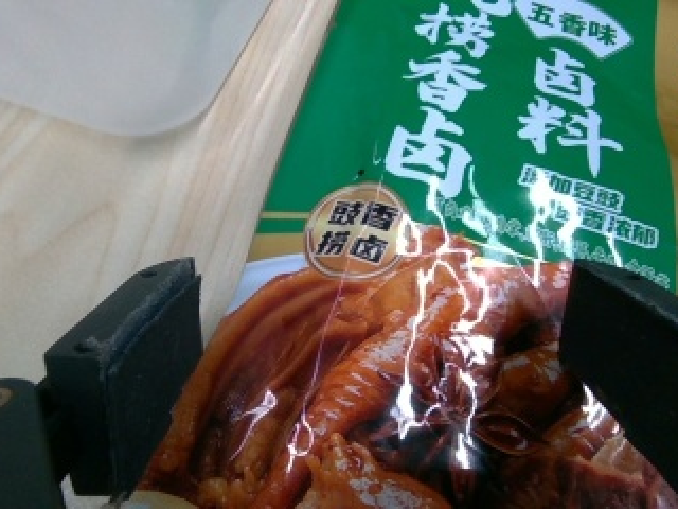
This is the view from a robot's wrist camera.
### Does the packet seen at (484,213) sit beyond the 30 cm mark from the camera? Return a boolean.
False

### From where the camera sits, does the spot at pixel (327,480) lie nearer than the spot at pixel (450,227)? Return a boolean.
True

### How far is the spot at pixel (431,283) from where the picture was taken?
The spot at pixel (431,283) is at a depth of 10.5 cm.

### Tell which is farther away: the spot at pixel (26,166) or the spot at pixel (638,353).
Out of the spot at pixel (26,166) and the spot at pixel (638,353), the one further from the camera is the spot at pixel (26,166).

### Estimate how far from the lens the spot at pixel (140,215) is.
By my estimate, the spot at pixel (140,215) is 11.7 cm from the camera.

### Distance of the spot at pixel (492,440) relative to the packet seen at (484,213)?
The segment joining the packet seen at (484,213) and the spot at pixel (492,440) has a length of 5.3 cm.

